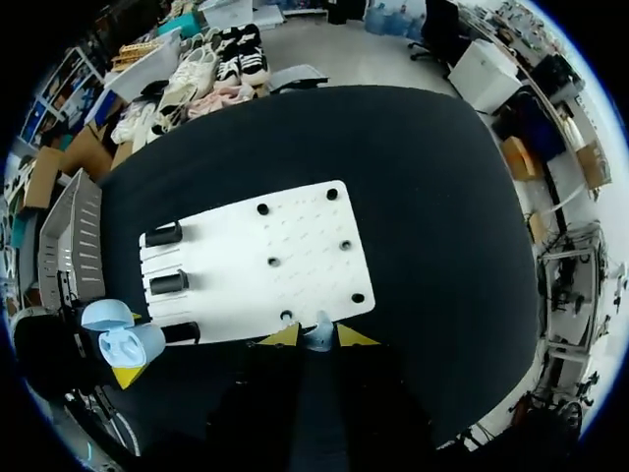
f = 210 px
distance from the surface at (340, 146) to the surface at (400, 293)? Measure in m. 0.21
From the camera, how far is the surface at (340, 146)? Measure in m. 0.26
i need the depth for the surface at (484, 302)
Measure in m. 0.24
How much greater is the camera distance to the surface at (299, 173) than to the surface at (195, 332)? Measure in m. 0.07
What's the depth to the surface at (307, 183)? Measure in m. 0.25
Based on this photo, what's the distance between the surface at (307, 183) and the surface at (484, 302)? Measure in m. 0.32
